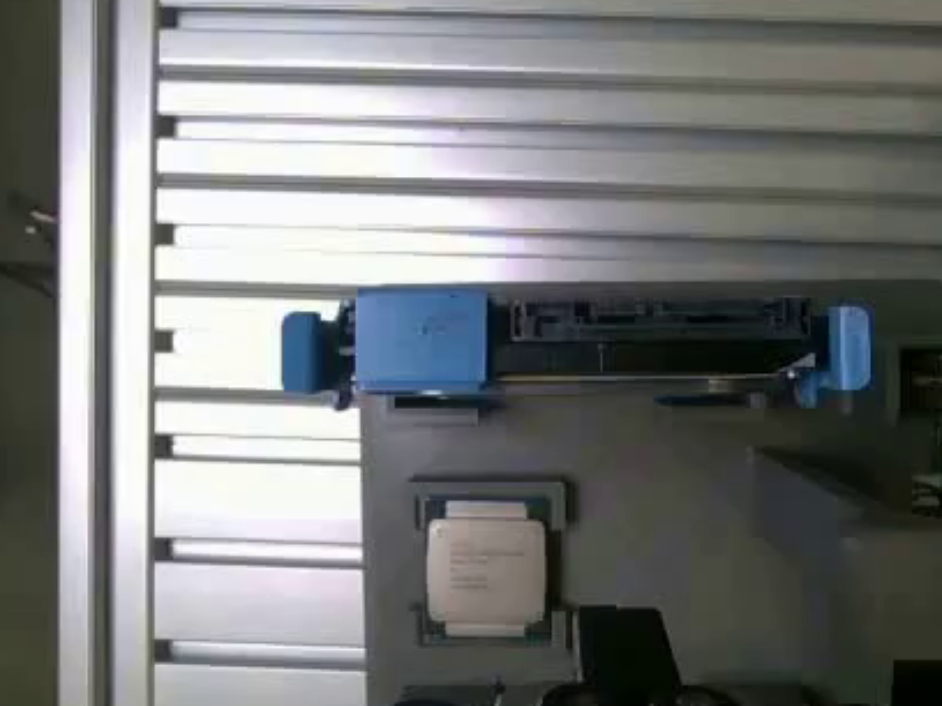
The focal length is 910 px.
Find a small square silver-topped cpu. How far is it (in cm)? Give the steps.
Location: (483, 561)
Opposite edges: (428, 576), (546, 576)
Size in pixels = 546 - 428 = 118 px
Actual size ~ 4.1 cm
Depth = focal length * actual size / size in pixels = 910 * 4.1 / 118 = 31.6 cm
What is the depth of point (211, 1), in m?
0.335
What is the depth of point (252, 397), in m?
0.342
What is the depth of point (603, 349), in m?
0.182
